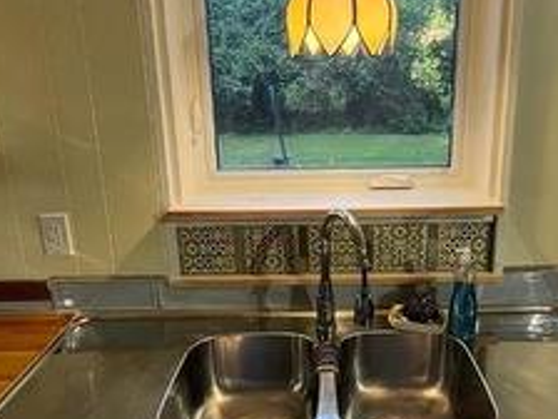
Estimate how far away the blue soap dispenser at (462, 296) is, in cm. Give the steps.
Opposite edges: (466, 245), (466, 345)
True span: about 23.1 cm
Span in pixels = 345 - 245 = 100 px
Focal length: about 500 px
Depth = focal length * true span / span in pixels = 500 * 23.1 / 100 = 115.5 cm
